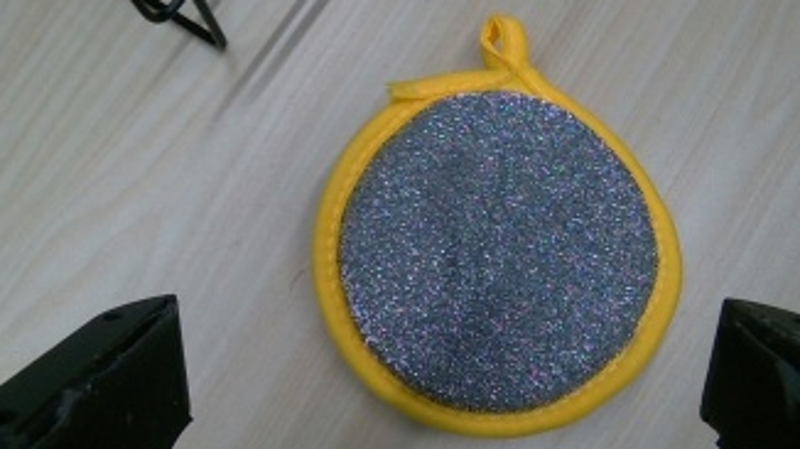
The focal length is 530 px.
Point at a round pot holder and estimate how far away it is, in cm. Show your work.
Pixel: (496, 256)
Edge pixels: (372, 121), (607, 395)
Span in the image = √((607 - 372)² + (395 - 121)²) = 361 px
True span ≈ 11.9 cm
Depth = focal length × true span / span in the image = 530 × 11.9 / 361 = 17.5 cm
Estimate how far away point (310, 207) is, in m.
0.201
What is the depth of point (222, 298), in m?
0.196
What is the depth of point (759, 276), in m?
0.200
